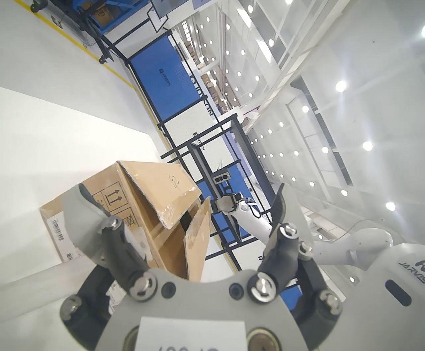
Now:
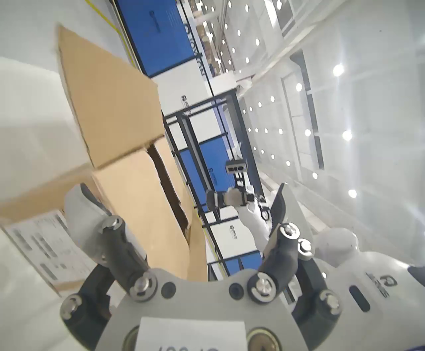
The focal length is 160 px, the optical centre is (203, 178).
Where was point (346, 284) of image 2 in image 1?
[381, 280]
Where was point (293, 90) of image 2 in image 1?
[300, 113]
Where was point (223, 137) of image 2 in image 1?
[237, 164]
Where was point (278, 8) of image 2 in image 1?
[271, 45]
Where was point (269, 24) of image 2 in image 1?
[265, 61]
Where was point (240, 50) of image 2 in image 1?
[242, 88]
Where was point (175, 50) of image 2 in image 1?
[185, 97]
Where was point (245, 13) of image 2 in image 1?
[242, 56]
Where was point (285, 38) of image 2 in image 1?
[282, 69]
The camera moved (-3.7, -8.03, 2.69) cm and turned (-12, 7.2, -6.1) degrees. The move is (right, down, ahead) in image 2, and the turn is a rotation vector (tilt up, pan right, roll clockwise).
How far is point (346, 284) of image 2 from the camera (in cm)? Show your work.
In image 1: (381, 280)
Lens distortion: too large to triangulate
Estimated depth ≈ 38.8 cm
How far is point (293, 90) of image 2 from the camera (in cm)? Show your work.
In image 1: (300, 113)
Lens distortion: small
Corrected for the turn = (300, 113) rotated by (12, -7.2, 6.1) degrees = (291, 87)
Shift in y = 87 − 90 = -3 px, too small to triangulate
Estimated depth ≈ 460.0 cm
